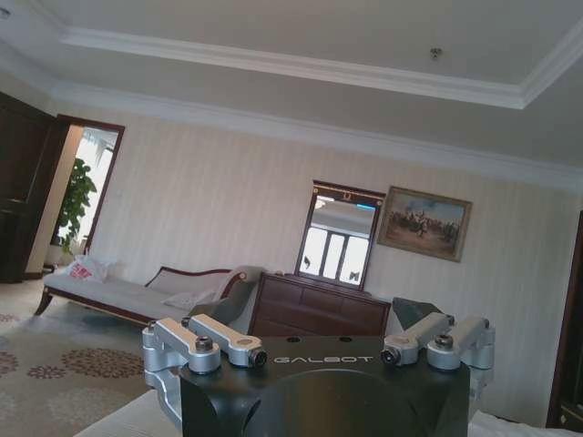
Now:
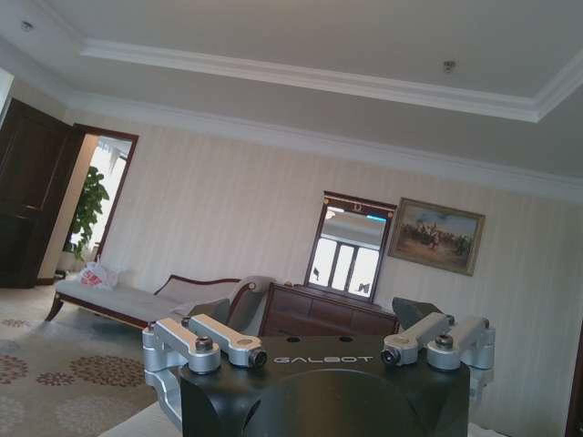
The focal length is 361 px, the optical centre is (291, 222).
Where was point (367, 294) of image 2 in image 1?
[357, 282]
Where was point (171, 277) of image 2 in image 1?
[162, 268]
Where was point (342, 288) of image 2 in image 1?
[333, 276]
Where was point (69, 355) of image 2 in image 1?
[60, 348]
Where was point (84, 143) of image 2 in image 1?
[69, 134]
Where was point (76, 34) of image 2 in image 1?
[57, 21]
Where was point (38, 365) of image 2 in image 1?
[29, 359]
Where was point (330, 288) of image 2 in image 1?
[321, 276]
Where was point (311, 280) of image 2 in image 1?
[301, 269]
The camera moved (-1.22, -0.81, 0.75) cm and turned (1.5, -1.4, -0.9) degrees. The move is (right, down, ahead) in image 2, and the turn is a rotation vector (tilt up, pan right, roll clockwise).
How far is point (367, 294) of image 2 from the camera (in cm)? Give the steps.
Match in image 1: (357, 282)
Lens distortion: small
With the camera's turn undone = (357, 282) rotated by (-1.5, 1.4, 0.9) degrees = (365, 293)
Shift in x = 365 - 367 = -2 px, too small to triangulate
Depth by eye ~ 348.2 cm
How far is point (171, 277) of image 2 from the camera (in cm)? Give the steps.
Match in image 1: (162, 268)
Lens distortion: small
With the camera's turn undone = (162, 268) rotated by (-1.5, 1.4, 0.9) degrees = (171, 275)
Shift in y = 275 - 277 = -2 px, too small to triangulate
Depth by eye ~ 376.7 cm
